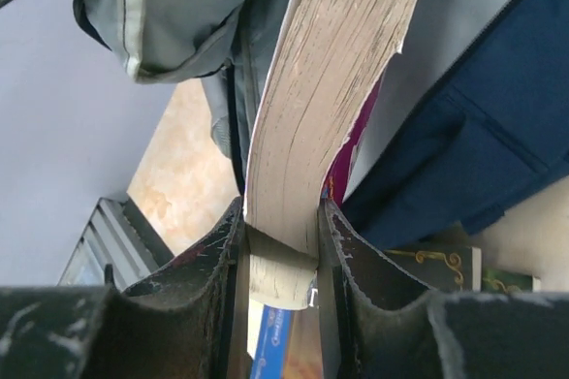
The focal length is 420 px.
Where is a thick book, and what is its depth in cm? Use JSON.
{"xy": [343, 40], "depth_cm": 12.2}
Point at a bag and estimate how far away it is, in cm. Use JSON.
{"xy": [508, 98], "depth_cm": 19.8}
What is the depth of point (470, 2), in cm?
27.1
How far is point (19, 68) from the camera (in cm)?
53.2
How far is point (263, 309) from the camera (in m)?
0.381
